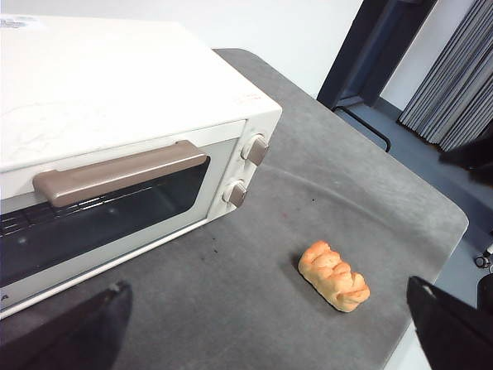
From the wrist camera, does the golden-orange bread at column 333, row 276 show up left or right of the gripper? right
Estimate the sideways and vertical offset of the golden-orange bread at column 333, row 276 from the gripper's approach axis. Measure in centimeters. 8.5 centimeters right / 20.9 centimeters down
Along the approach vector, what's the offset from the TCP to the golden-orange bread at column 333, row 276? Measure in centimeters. 34.2 centimeters
